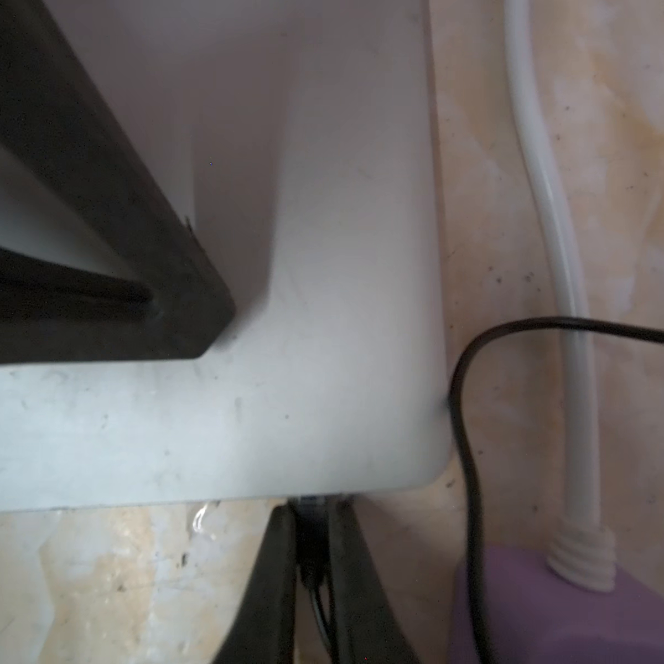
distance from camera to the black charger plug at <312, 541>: 94 mm
